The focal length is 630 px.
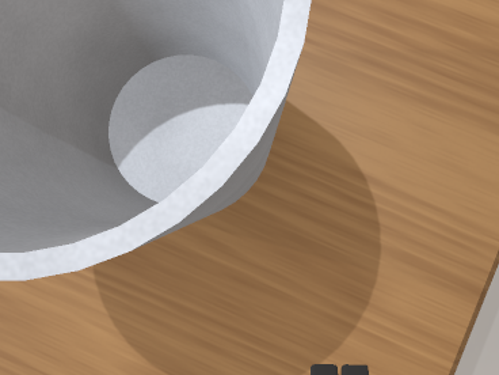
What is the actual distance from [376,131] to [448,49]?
3.1 centimetres

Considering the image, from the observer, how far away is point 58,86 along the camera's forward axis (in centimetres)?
15.0

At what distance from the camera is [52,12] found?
13.5 centimetres

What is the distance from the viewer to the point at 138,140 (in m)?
0.178

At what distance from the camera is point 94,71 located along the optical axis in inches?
6.38

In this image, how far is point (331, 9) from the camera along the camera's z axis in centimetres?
18.0

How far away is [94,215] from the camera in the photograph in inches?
4.85

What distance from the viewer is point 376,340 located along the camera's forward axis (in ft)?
0.564

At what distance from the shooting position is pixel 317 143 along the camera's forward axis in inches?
6.99

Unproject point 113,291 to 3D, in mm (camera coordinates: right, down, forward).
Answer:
(-38, 29, 179)

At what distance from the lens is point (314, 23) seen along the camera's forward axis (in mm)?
180

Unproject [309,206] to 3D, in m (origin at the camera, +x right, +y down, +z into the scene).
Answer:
(0.017, 0.005, 0.176)

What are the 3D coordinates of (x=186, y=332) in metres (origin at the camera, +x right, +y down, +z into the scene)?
(-0.017, 0.040, 0.177)

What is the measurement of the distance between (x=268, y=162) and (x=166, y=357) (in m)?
0.061
